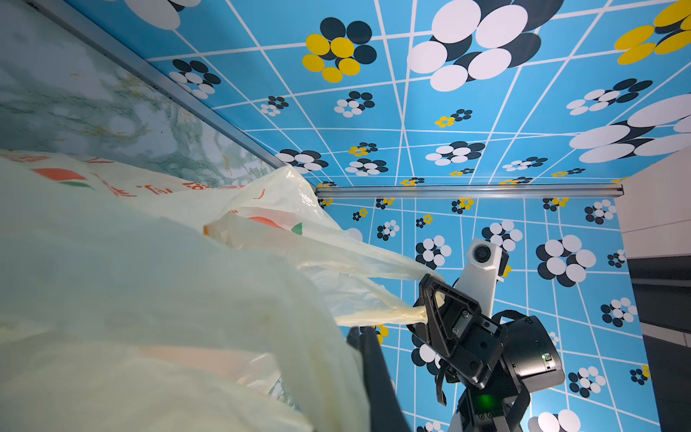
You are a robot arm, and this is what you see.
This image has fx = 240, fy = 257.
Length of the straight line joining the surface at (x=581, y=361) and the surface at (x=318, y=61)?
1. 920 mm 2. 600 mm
1
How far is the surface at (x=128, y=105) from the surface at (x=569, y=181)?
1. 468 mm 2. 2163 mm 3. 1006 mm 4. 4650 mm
3
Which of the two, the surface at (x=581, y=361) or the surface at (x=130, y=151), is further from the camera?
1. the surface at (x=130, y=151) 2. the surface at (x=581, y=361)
2
